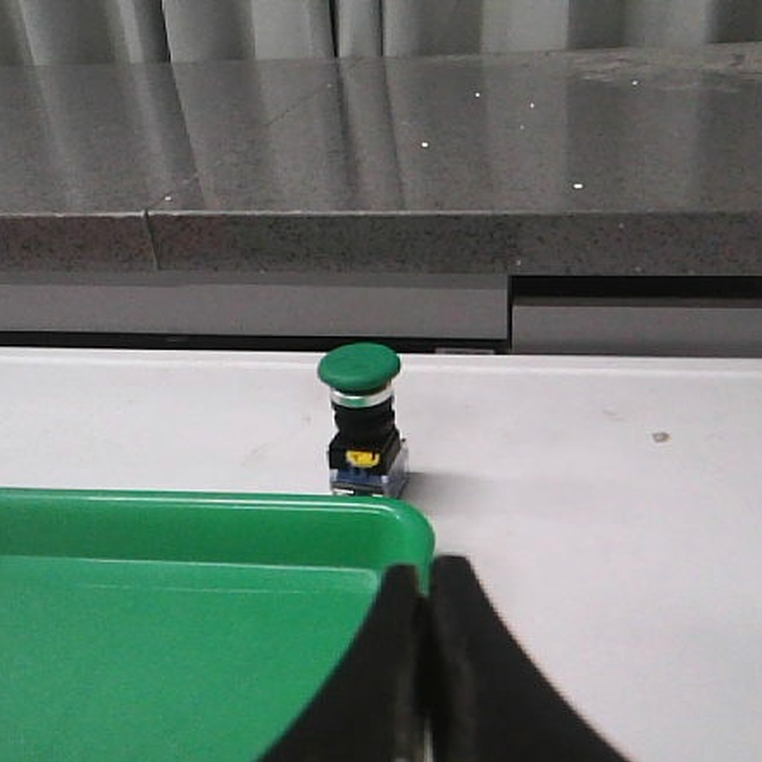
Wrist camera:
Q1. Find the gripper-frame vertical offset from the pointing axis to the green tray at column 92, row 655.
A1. 0.147 meters down

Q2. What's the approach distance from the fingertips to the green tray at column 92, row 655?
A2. approximately 0.184 meters

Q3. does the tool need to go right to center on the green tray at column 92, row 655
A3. no

